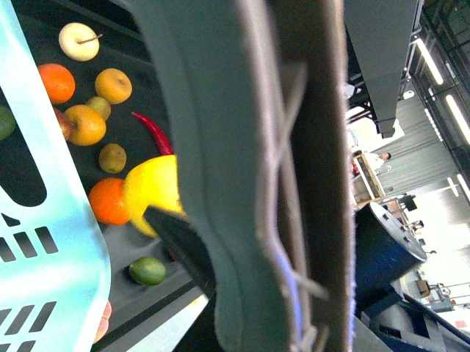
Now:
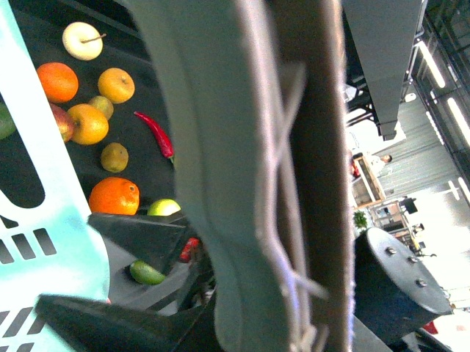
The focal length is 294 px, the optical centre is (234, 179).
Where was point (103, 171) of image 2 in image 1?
[101, 172]
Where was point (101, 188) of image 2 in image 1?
[100, 188]
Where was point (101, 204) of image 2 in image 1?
[100, 204]
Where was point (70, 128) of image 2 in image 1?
[67, 129]
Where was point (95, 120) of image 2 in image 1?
[92, 121]
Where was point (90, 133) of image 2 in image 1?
[88, 133]
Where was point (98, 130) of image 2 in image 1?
[96, 130]
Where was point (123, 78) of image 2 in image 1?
[120, 79]
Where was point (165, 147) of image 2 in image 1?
[163, 147]
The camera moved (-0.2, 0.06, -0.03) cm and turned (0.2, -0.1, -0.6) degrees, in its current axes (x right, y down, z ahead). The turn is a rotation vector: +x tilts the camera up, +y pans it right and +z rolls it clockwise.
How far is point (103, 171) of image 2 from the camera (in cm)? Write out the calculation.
In image 1: (101, 172)
Lens distortion: small
Corrected for the turn = (101, 172) rotated by (-0.2, 0.1, 0.6) degrees = (102, 172)
Disparity in x = 102 − 103 = -1 px, too small to triangulate
Estimated depth ≈ 62.0 cm
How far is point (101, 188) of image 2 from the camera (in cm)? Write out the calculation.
In image 1: (100, 188)
Lens distortion: small
Corrected for the turn = (100, 188) rotated by (-0.2, 0.1, 0.6) degrees = (101, 188)
Disparity in x = 101 − 101 = 0 px, too small to triangulate
Estimated depth ≈ 54.6 cm
